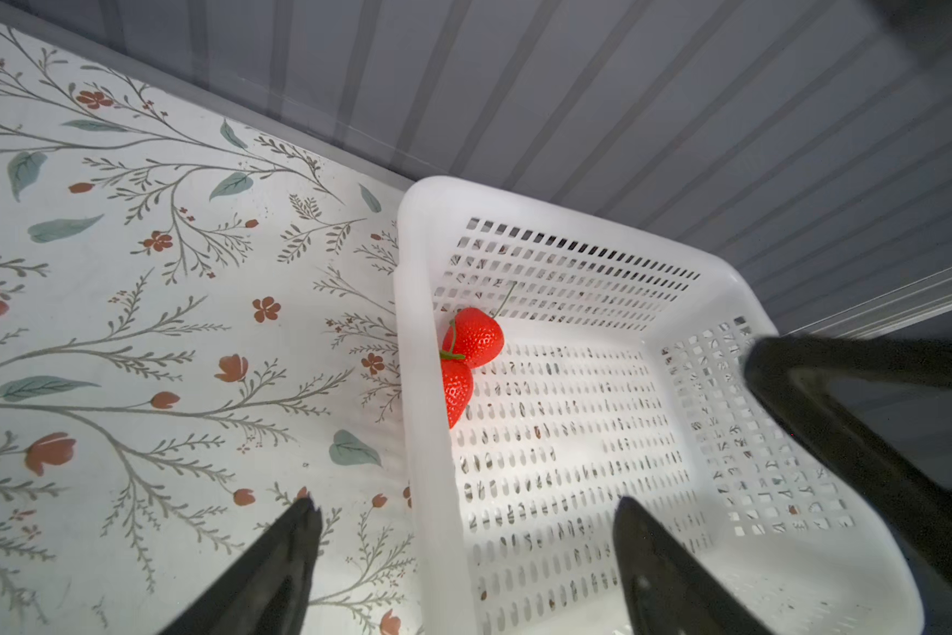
Aligning the TCP with the floral table cover near (110, 321) requires a shift to the left.
For the fingertips to be even with the floral table cover near (110, 321), the arm must advance 10.5 cm.
